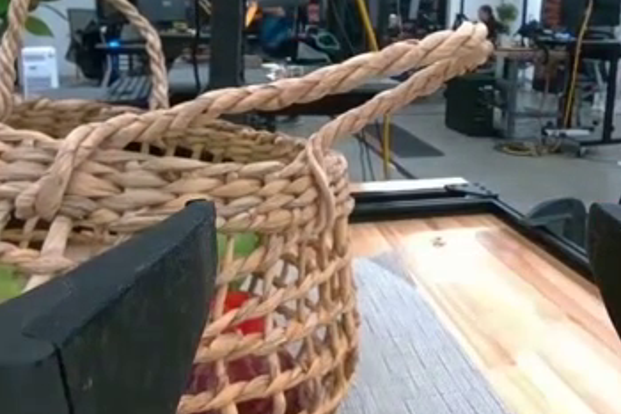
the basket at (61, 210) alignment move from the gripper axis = left: 12.0 cm / down: 4.8 cm
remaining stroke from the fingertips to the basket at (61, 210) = 8.9 cm
